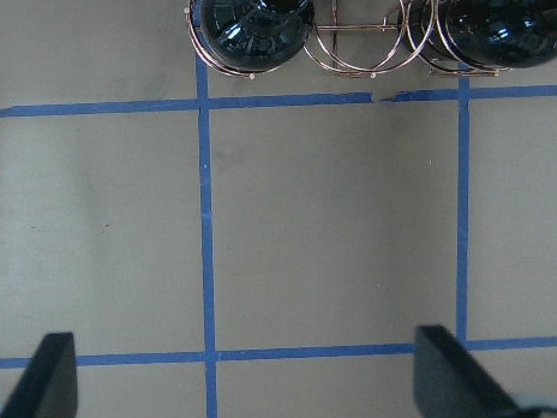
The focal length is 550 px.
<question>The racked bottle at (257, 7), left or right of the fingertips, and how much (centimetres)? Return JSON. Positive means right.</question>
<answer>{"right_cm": 1.4}</answer>
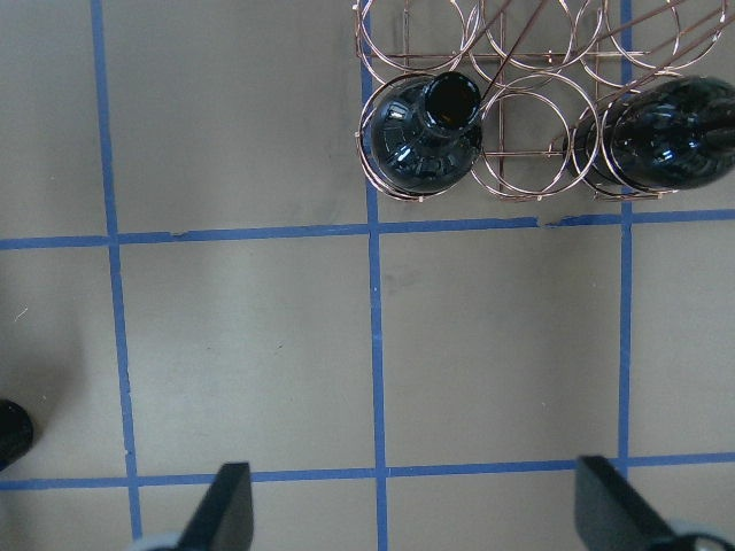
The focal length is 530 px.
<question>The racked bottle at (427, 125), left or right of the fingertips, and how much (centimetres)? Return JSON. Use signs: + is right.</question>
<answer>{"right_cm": 1.4}</answer>
